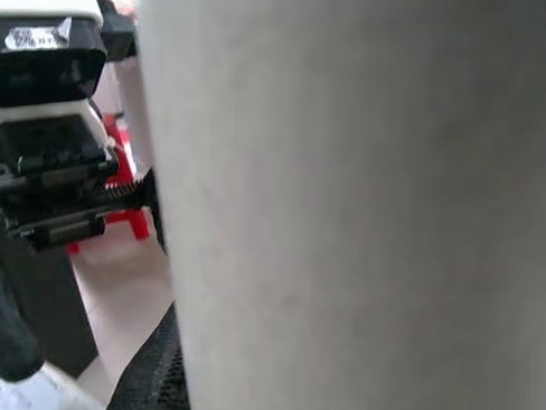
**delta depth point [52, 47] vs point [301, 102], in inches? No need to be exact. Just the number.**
4

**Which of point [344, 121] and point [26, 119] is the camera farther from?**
point [26, 119]

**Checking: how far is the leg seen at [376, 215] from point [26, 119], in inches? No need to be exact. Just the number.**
7

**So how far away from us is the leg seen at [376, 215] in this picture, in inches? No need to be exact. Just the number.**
2

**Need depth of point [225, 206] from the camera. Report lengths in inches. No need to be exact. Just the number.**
2

